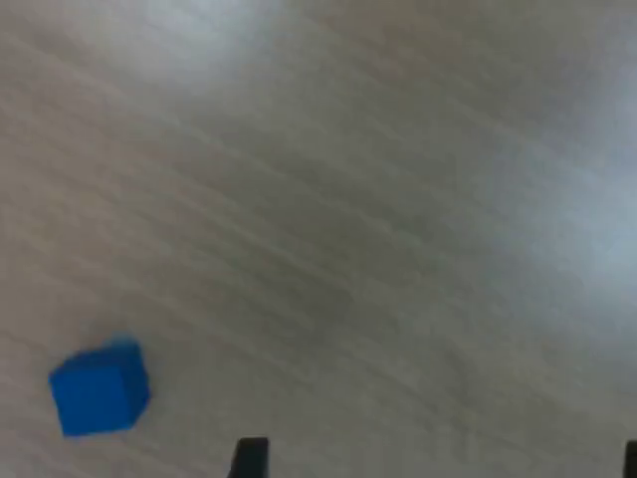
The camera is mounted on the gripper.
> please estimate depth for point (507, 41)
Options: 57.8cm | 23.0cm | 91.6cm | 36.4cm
23.0cm
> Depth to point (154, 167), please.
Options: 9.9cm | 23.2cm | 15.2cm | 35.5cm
23.2cm
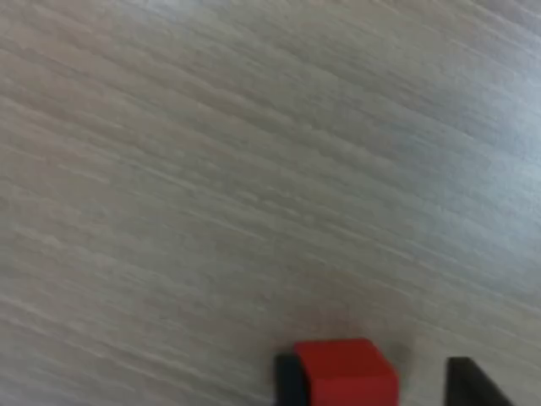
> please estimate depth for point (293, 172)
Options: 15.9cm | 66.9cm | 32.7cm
15.9cm
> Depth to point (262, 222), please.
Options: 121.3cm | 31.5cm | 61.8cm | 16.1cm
16.1cm
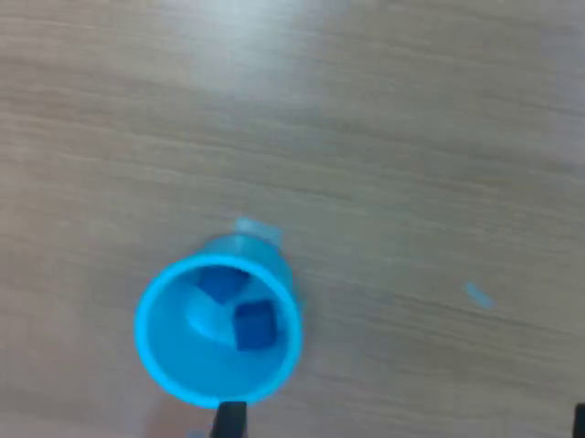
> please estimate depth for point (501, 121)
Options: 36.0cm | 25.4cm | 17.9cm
36.0cm
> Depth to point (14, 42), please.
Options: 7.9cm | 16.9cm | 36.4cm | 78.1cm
36.4cm
